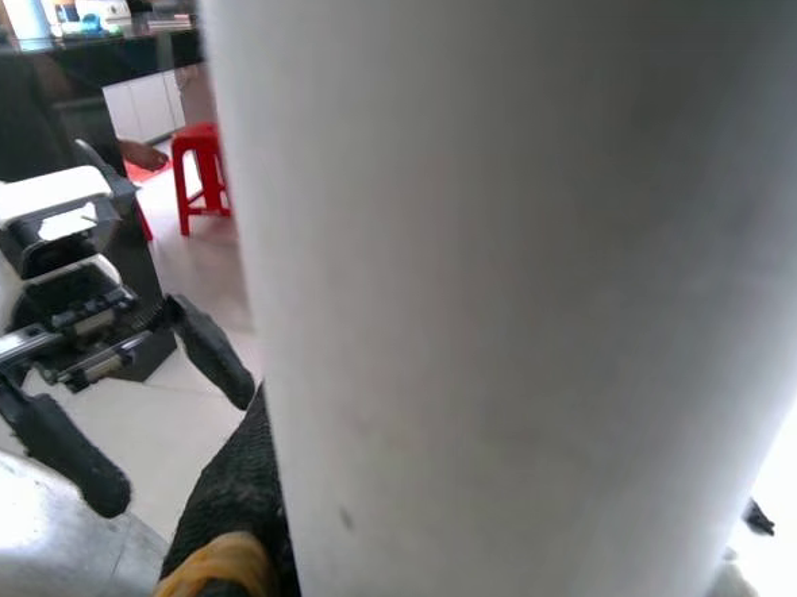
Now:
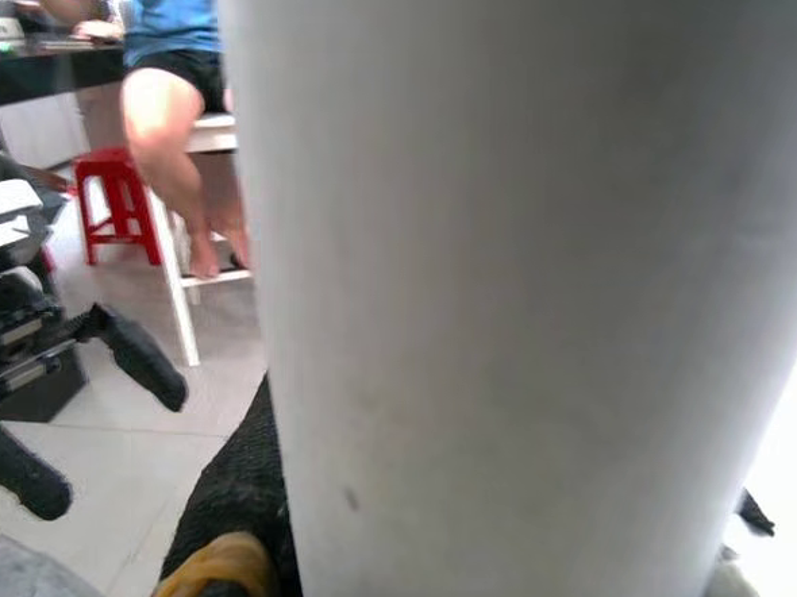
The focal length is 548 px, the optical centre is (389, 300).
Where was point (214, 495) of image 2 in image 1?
on the gripper
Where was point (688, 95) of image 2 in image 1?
out of view
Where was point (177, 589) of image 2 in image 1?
on the gripper
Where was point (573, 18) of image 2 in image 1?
out of view
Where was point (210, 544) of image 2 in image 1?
on the gripper
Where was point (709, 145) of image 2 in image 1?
out of view
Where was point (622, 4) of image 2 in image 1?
out of view
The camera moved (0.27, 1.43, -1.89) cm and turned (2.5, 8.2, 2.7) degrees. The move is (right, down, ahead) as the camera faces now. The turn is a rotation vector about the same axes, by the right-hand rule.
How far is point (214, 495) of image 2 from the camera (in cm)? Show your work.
Match in image 1: it moves with the camera, so can't triangulate
Estimated depth ≈ 6.6 cm
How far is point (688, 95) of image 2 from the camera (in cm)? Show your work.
Match in image 1: out of view, so can't triangulate
Estimated depth ≈ 4.1 cm
